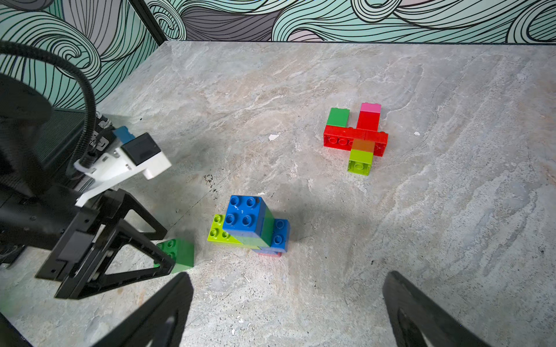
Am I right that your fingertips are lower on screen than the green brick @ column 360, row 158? Yes.
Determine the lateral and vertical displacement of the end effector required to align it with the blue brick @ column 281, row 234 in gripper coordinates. Left: 4 mm, then down: 73 mm.
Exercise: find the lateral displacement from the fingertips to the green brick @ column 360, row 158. Right: 113 mm.
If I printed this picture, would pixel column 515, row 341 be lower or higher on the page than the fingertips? Lower.
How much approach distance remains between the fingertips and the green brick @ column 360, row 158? 210 mm.
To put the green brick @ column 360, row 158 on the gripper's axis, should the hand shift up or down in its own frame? Down.
